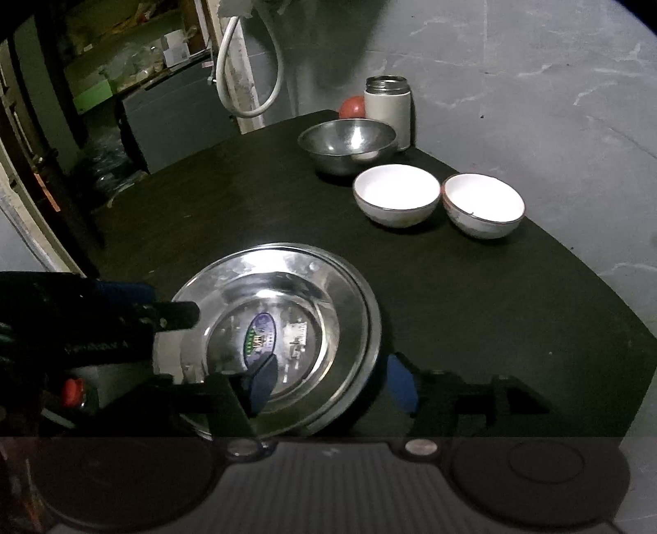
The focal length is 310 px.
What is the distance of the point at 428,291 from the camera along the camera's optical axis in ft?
0.859

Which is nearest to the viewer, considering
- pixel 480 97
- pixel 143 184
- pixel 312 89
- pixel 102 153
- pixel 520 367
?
pixel 520 367

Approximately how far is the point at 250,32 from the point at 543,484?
0.932 metres

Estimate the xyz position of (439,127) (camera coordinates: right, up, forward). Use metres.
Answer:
(0.148, 0.229, 0.382)

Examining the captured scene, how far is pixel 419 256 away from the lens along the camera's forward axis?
0.949 ft

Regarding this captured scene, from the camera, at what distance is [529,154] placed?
10.80 inches

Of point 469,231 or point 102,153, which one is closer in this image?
point 469,231

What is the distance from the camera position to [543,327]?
0.725 feet

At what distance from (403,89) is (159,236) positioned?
0.399 metres

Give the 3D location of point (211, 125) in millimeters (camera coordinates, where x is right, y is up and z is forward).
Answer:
(-514, 657, 1048)

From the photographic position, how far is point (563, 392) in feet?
0.592

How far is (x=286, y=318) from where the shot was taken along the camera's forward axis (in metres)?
0.247

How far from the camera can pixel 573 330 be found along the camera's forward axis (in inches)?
8.41

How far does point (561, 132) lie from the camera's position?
222mm

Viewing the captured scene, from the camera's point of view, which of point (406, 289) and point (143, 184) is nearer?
point (406, 289)

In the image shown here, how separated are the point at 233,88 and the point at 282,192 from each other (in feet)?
1.914

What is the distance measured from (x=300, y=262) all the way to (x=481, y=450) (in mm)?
219

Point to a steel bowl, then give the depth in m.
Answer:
(347, 143), 0.404 m
